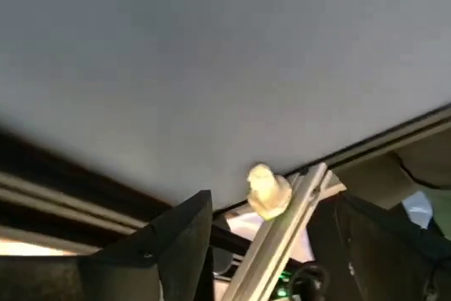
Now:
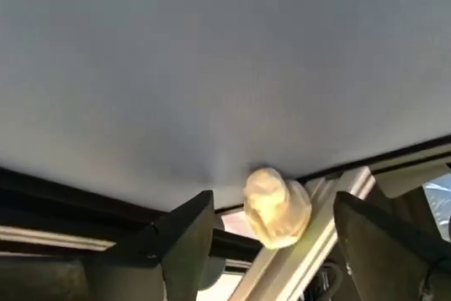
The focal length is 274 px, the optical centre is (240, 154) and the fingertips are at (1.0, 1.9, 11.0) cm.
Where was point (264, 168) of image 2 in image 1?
[260, 164]
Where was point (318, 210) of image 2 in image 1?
[296, 194]
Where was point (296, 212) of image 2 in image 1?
[282, 193]
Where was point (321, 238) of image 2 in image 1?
[300, 211]
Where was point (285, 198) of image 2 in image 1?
[274, 184]
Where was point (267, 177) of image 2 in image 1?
[262, 169]
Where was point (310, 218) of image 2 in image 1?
[291, 198]
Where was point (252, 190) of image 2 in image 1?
[252, 176]
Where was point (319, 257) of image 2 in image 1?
[300, 224]
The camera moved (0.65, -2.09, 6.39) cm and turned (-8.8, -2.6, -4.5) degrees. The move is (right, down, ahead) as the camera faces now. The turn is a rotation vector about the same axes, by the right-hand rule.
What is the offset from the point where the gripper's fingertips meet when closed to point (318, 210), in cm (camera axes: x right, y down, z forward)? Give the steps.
In image 1: (296, 194)
Lens distortion: small
With the camera's turn undone = (296, 194) rotated by (8.8, 2.6, 4.5) degrees = (307, 157)
Shift in y = 157 − 210 = -53 px
Pixels from centre = 157 − 154 = 3 px
Depth = (focal length × move down − pixels from centre × move ahead) / shift = (274 × (-2.09) − 3 × 6.39) / (-53) = (-572.66 − 19.17) / (-53) = -591.83 / (-53) = 11.2 cm
Right of the camera = (x − centre x) × depth / focal length = (318 − 240) × 11.2 / 274 = 3.2 cm
Down from the camera = (y − centre y) × depth / focal length = (210 − 154) × 11.2 / 274 = 2.3 cm
From the fingertips = (right, down, depth) − fingertips = (3.2, 2.3, 11.2) − (1.0, 1.9, 11.0) = (2.2, 0.4, 0.2) cm
If I closed now, would that point be between the fingertips? maybe
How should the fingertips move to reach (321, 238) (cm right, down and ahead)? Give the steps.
In image 1: (300, 211)
Lens distortion: small
With the camera's turn undone = (300, 211) rotated by (8.8, 2.6, 4.5) degrees = (309, 173)
Shift in y = 173 − 238 = -65 px
Pixels from centre = 173 − 154 = 19 px
Depth = (focal length × move down − pixels from centre × move ahead) / shift = (274 × (-2.09) − 19 × 6.39) / (-65) = (-572.66 − 121.41) / (-65) = -694.07 / (-65) = 10.7 cm
Right of the camera = (x − centre x) × depth / focal length = (321 − 240) × 10.7 / 274 = 3.2 cm
Down from the camera = (y − centre y) × depth / focal length = (238 − 154) × 10.7 / 274 = 3.3 cm
From the fingertips = (right, down, depth) − fingertips = (3.2, 3.3, 10.7) − (1.0, 1.9, 11.0) = (2.2, 1.4, -0.3) cm
If I closed now, would that point be between the fingertips? maybe
